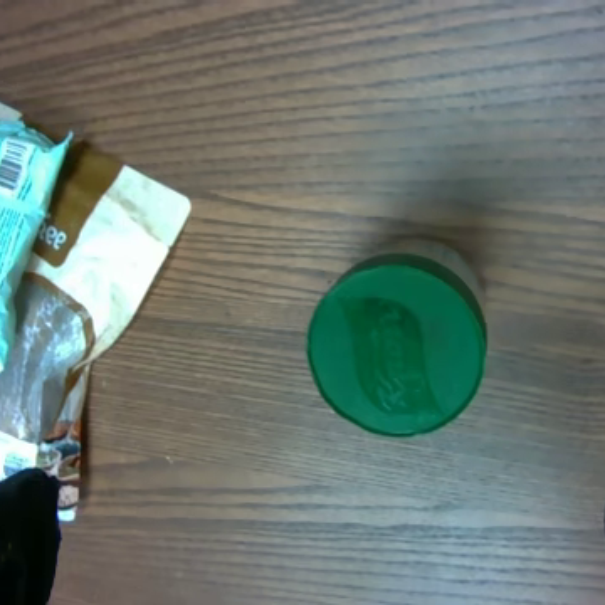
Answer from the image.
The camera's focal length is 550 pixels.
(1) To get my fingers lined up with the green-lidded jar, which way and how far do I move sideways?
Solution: My estimate is 18 mm right.
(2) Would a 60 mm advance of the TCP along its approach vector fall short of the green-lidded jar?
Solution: Yes.
